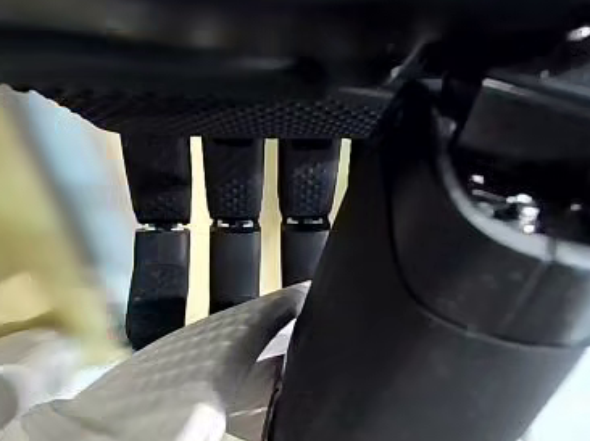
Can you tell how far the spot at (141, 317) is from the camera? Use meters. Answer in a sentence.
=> From the viewpoint of this photo, the spot at (141, 317) is 0.147 m away.
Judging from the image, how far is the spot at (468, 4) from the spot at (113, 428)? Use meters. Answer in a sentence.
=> A string stretched from the spot at (468, 4) to the spot at (113, 428) would measure 0.076 m.
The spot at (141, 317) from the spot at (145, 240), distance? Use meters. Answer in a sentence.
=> The actual distance between the spot at (141, 317) and the spot at (145, 240) is close to 0.024 m.
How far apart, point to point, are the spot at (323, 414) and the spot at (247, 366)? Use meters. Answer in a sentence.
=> Going straight from the spot at (323, 414) to the spot at (247, 366) covers 0.018 m.
